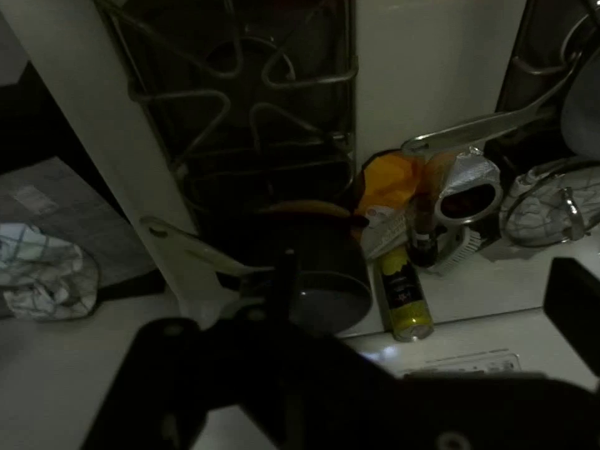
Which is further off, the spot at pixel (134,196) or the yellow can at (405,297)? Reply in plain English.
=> That would be the yellow can at (405,297).
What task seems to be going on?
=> Handling kitchen items on a stove
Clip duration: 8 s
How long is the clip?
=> The clip is 8 seconds long.
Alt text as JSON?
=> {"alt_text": "Dim view from above of a stove with metal grates, a dark pot, a yellow can and assorted clutter, with black gripper parts in the foreground."}
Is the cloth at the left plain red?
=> No, the cloth at the left is whitish with a checked pattern of lines.
